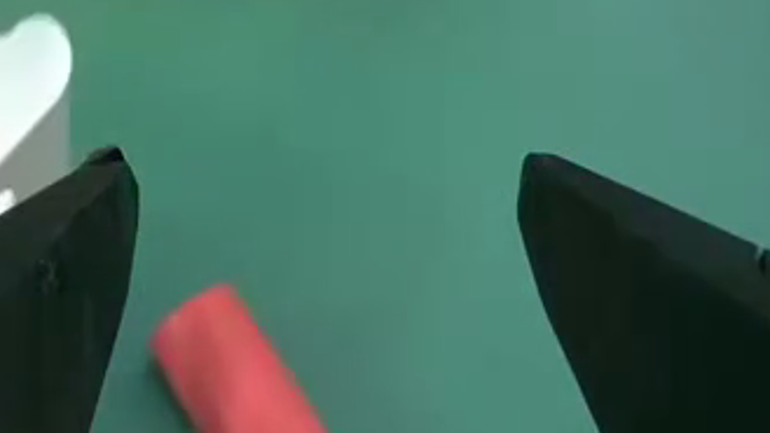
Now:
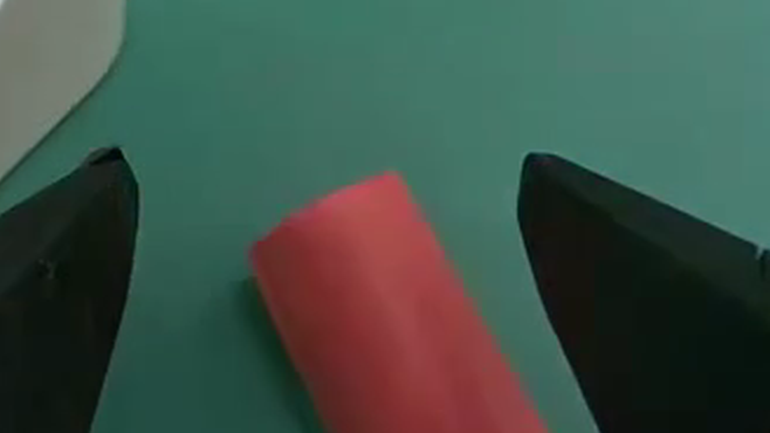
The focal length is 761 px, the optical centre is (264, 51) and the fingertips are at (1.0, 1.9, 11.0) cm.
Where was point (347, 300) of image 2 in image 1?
[208, 362]
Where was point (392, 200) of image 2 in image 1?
[231, 303]
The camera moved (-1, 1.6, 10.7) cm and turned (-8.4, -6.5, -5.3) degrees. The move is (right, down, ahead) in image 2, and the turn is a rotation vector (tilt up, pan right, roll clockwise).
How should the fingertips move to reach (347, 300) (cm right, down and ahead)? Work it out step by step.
Same point in image 1: (208, 362)
Lens distortion: small
Without the rotation = (208, 362) rotated by (8.4, 6.5, 5.3) degrees = (273, 235)
Parallax in x = 273 - 347 = -74 px
Pixels from centre = 273 - 264 = 9 px
Depth = (focal length × move right - pixels from centre × move ahead) / parallax = (761 × (-1) - 9 × 10.7) / (-74) = (-761 - 96.3) / (-74) = -857.3 / (-74) = 11.6 cm
Right of the camera = (x - centre x) × depth / focal length = (347 - 264) × 11.6 / 761 = 1.3 cm
Down from the camera = (y - centre y) × depth / focal length = (300 - 51) × 11.6 / 761 = 3.8 cm
Offset = (right, down, depth) - fingertips = (1.3, 3.8, 11.6) - (1.0, 1.9, 11.0) = (0.3, 1.9, 0.6) cm
Between the fingers? no
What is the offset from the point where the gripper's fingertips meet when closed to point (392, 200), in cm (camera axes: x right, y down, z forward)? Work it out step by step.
Same point in image 1: (231, 303)
Lens distortion: small
Without the rotation = (231, 303) rotated by (8.4, 6.5, 5.3) degrees = (300, 184)
Parallax in x = 300 - 392 = -92 px
Pixels from centre = 300 - 264 = 36 px
Depth = (focal length × move right - pixels from centre × move ahead) / parallax = (761 × (-1) - 36 × 10.7) / (-92) = (-761 - 385.2) / (-92) = -1146.2 / (-92) = 12.5 cm
Right of the camera = (x - centre x) × depth / focal length = (392 - 264) × 12.5 / 761 = 2.1 cm
Down from the camera = (y - centre y) × depth / focal length = (200 - 51) × 12.5 / 761 = 2.4 cm
Offset = (right, down, depth) - fingertips = (2.1, 2.4, 12.5) - (1.0, 1.9, 11.0) = (1.1, 0.5, 1.5) cm
Between the fingers? maybe
